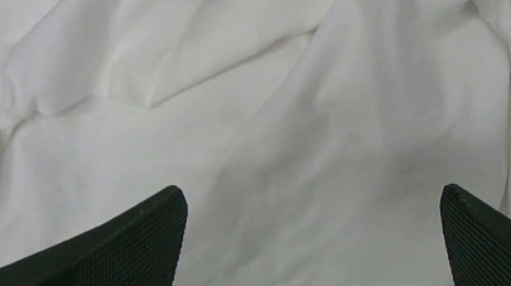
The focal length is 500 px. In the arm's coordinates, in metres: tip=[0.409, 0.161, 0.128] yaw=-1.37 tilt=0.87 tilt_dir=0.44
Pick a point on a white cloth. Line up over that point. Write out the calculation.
White cloth: pixel (462, 6)
Spot straight below the gripper: (375, 162)
Offset right in the picture ≈ 0.043 m
Offset up in the picture ≈ 0.076 m
Picture right, in the arm's axes = (cos(yaw), sin(yaw)) = (cos(-1.37), sin(-1.37)) = (0.199, -0.980)
Picture up, in the arm's axes = (-sin(yaw), cos(yaw)) = (0.980, 0.199)
Move = offset right × picture right + offset up × picture up = 0.043 × (0.199, -0.980) + 0.076 × (0.980, 0.199) = (0.083, -0.027) m
Target = tip + move = (0.409, 0.161) + (0.083, -0.027) = (0.492, 0.134) m
Length of the move = √(0.083² + (-0.027)²) = 0.087 m
Lined up to begin with (within 0.02 m)? 0.087 ≥ 0.02, so no
